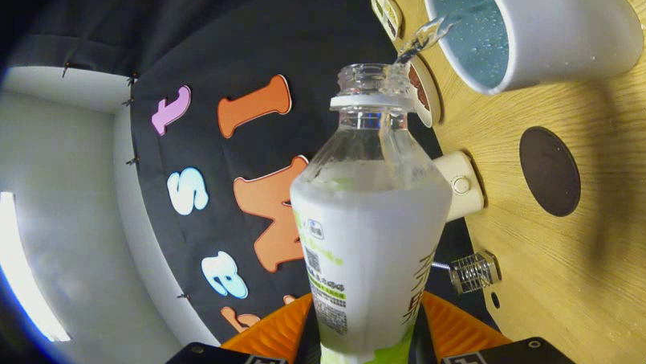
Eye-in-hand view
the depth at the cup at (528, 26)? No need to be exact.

41 mm

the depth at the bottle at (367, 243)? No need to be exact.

76 mm

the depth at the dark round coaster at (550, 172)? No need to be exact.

163 mm

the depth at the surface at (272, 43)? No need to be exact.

869 mm

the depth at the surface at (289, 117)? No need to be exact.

845 mm

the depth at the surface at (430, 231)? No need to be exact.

80 mm

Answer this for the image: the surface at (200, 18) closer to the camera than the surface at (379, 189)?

no

